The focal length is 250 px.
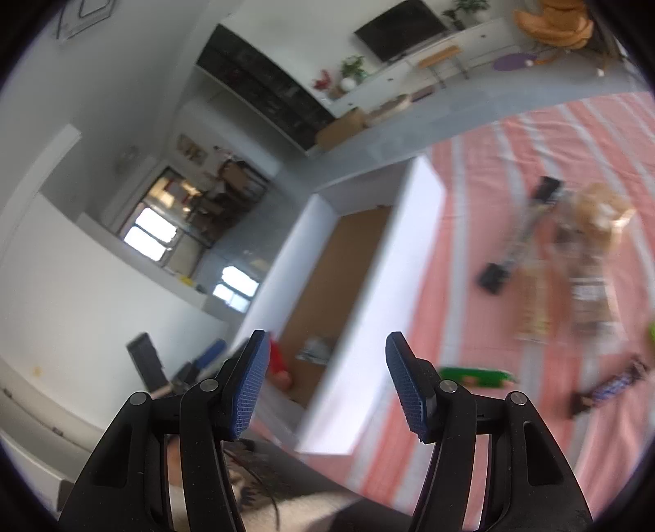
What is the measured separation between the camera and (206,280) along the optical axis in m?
3.82

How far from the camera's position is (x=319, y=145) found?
9.659 ft

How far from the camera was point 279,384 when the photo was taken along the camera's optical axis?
43.7cm

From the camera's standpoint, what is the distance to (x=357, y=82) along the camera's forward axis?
2.41 metres

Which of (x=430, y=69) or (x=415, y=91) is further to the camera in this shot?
(x=415, y=91)

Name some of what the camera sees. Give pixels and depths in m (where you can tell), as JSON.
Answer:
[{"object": "green wrapped bar", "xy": [475, 375], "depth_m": 0.217}, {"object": "dark blue twisted-end candy", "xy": [610, 387]}]

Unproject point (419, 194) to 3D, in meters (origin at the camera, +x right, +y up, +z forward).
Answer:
(0.142, 0.114, 0.344)

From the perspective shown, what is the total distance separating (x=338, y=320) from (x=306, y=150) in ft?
11.83

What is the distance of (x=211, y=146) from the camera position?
3934mm

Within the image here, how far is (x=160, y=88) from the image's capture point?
98.25 inches

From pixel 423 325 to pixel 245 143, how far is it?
459.1 centimetres

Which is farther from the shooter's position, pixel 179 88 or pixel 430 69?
pixel 179 88

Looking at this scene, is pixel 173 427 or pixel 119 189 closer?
pixel 173 427

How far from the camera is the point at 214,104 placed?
3.47 m

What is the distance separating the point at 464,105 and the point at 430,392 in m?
2.21

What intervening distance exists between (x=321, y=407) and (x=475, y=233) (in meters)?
0.31

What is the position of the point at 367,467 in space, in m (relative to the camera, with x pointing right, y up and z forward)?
(0.054, -0.245, 0.243)

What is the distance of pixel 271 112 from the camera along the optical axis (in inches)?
122.94
